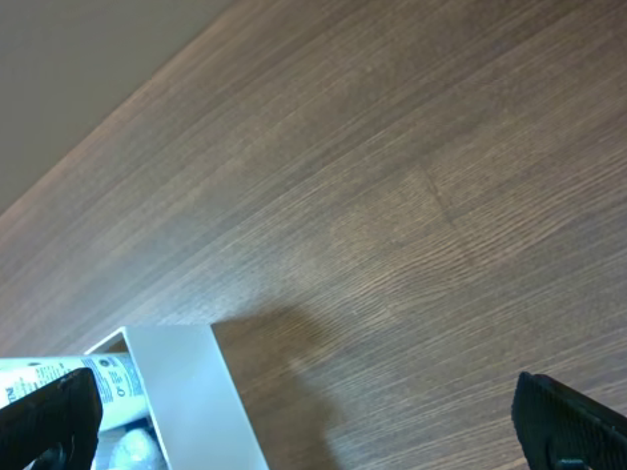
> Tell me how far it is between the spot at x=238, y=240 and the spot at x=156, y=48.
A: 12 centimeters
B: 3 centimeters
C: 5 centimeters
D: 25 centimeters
D
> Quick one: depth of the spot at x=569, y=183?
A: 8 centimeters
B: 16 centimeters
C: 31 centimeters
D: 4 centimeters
C
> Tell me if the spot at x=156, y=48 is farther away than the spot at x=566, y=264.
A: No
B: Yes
B
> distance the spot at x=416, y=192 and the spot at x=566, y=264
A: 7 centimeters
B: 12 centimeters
B
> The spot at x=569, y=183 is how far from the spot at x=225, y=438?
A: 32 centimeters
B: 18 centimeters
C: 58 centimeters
A
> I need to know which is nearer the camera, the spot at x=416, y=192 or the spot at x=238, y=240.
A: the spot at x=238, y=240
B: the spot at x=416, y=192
B
